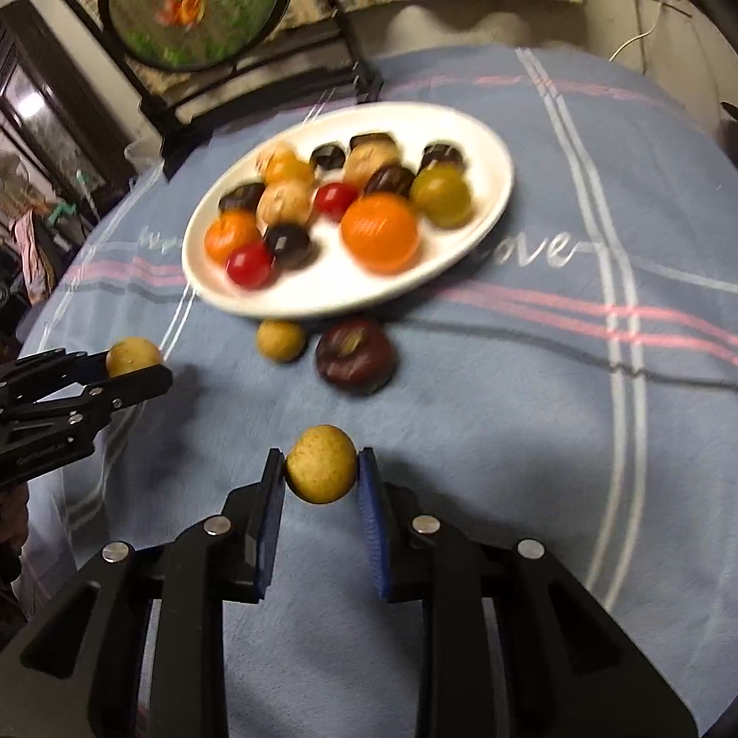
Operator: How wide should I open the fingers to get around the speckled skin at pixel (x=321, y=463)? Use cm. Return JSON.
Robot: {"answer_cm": 2.4}
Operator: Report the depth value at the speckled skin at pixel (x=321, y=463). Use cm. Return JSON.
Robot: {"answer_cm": 11.0}
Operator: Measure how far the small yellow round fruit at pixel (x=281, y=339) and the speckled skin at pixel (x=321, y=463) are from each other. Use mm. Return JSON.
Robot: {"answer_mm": 99}
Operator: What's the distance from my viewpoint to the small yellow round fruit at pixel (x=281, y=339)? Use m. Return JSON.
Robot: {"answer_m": 0.194}
